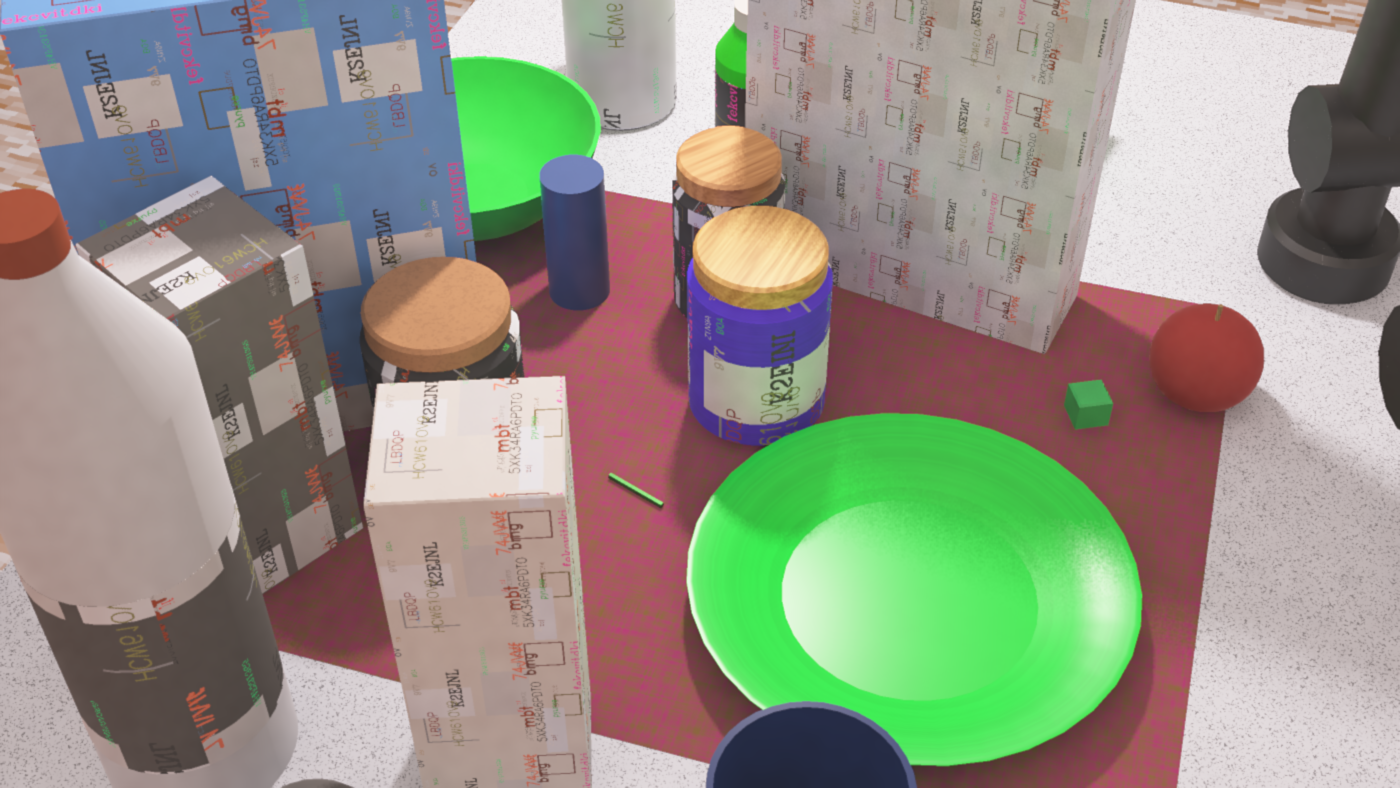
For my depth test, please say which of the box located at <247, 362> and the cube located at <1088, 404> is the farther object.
The cube, by depth.
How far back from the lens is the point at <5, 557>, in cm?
183.9 cm or so.
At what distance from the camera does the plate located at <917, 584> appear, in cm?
About 85.7 cm from the camera.
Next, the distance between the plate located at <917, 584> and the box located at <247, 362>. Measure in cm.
Approximately 34.3 cm.
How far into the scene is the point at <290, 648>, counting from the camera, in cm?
Somewhere near 83.4 cm.
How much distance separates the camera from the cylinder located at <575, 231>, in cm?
Looks like 97.0 cm.
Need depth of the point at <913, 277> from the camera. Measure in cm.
99.2 cm.
